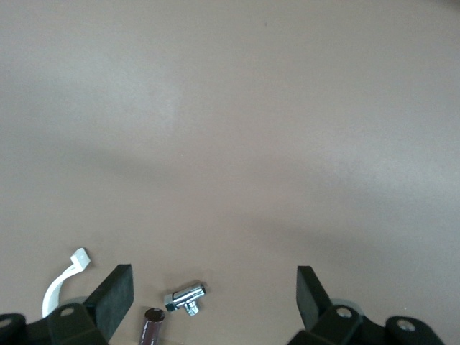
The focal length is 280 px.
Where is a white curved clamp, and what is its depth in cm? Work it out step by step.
Position in the image: (80, 259)
Opposite edges: (41, 312), (85, 252)
Apparent span = √((85 − 41)² + (312 − 252)²) = 74 px
Physical span ≈ 10.6 cm
Depth = focal length × physical span / apparent span = 280 × 10.6 / 74 = 40.1 cm
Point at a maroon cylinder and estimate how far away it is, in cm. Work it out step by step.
Position in the image: (154, 318)
Opposite edges: (143, 325), (160, 329)
Apparent span = √((160 − 143)² + (329 − 325)²) = 17 px
Physical span ≈ 2.4 cm
Depth = focal length × physical span / apparent span = 280 × 2.4 / 17 = 39.5 cm
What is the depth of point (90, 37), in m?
0.364
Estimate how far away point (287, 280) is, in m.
0.407
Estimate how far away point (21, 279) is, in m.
0.416
